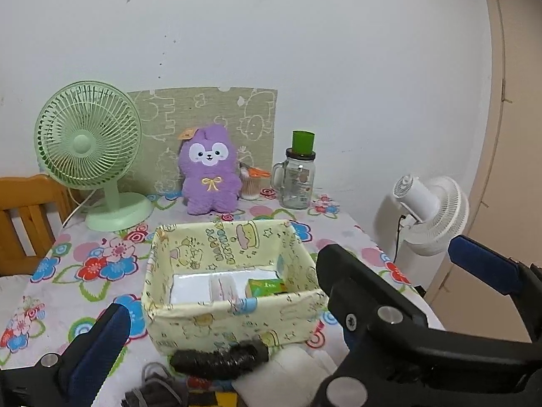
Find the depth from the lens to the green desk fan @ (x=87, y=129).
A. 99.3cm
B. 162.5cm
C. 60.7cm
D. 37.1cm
D
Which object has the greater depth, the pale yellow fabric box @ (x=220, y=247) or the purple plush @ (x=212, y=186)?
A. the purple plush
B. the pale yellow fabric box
A
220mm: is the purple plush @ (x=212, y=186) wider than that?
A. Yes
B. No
B
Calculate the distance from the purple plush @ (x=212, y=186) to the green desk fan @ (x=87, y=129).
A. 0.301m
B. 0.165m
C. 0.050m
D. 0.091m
A
